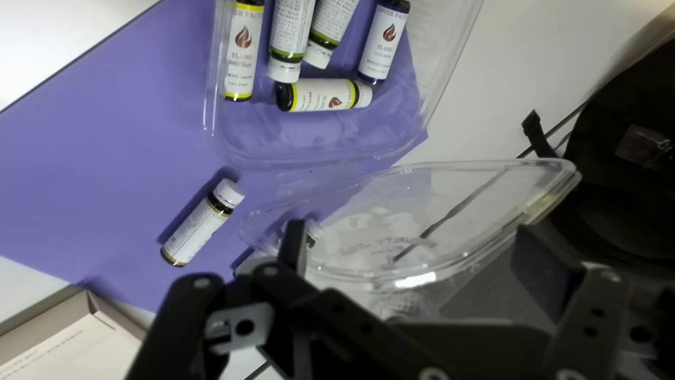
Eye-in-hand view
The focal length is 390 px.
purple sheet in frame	Yes
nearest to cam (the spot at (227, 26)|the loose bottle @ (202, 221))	The spot at (227, 26)
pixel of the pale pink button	Can't see any pale pink button
